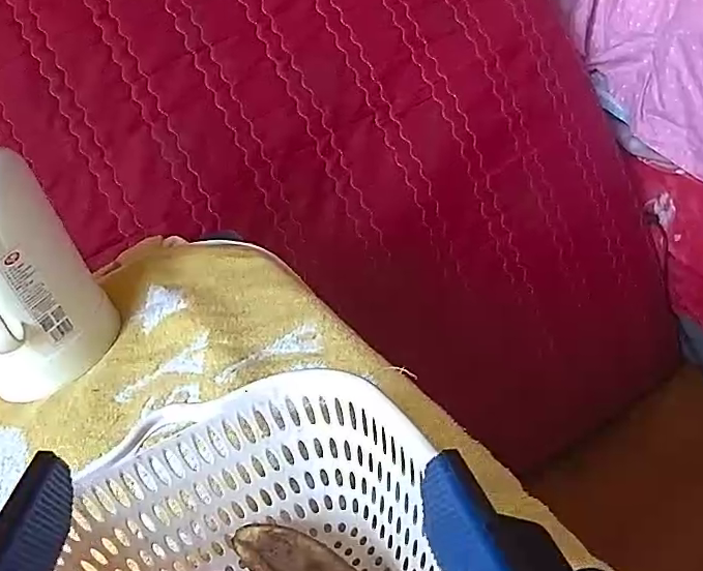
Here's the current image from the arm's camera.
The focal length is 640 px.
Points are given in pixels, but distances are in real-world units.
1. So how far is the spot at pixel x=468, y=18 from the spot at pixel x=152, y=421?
~88.8 cm
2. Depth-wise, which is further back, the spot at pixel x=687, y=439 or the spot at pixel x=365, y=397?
the spot at pixel x=687, y=439
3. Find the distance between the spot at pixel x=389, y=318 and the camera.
~97.1 cm
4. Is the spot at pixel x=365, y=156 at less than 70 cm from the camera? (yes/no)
no
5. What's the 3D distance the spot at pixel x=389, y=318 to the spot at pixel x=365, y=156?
~24.5 cm
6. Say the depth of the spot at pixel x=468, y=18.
~94.8 cm
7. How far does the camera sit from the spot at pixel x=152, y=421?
~25.9 cm
